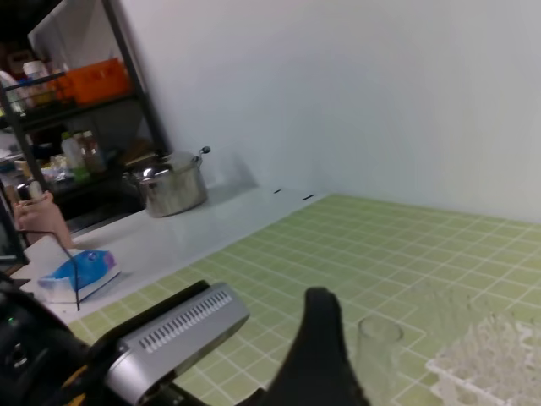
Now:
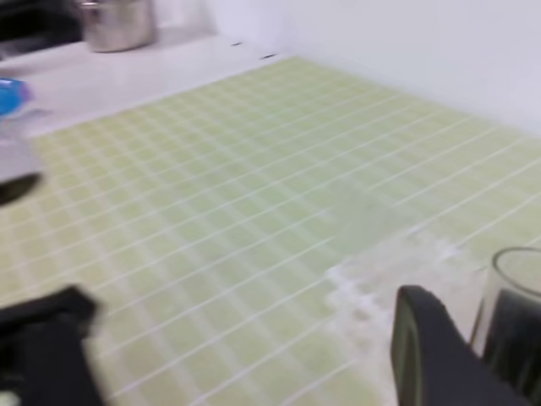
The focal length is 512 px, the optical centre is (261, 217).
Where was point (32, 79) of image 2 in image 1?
[109, 248]
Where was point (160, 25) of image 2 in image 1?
[207, 187]
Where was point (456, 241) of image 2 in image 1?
[530, 328]
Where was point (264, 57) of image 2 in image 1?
[305, 198]
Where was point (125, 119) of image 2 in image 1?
[199, 269]
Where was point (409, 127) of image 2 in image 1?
[455, 237]
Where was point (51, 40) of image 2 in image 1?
[106, 214]
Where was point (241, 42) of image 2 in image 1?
[280, 189]
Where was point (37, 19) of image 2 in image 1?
[91, 198]
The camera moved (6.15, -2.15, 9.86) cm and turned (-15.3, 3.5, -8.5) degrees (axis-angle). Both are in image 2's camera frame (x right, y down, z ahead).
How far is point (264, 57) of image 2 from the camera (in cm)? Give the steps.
Same point in image 1: (305, 198)
Lens distortion: small
With the camera's turn undone = (305, 198) rotated by (15.3, -3.5, 8.5) degrees = (288, 62)
Disparity in x = 288 - 264 = 24 px
Pixels from centre = 288 - 261 = 27 px
Depth = (focal length * move right - pixels from centre * move ahead) / disparity = (512 * 6.15 - 27 * 9.86) / 24 = (3148.8 - 266.22) / 24 = 2882.58 / 24 = 120.1 cm
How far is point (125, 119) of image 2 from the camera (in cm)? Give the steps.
Same point in image 1: (199, 269)
Lens distortion: small
With the camera's turn undone = (199, 269) rotated by (15.3, -3.5, 8.5) degrees = (169, 119)
Disparity in x = 169 - 125 = 44 px
Pixels from centre = 169 - 261 = -92 px
Depth = (focal length * move right - pixels from centre * move ahead) / disparity = (512 * 6.15 - (-92) * 9.86) / 44 = (3148.8 - (-907.12)) / 44 = 4055.92 / 44 = 92.2 cm
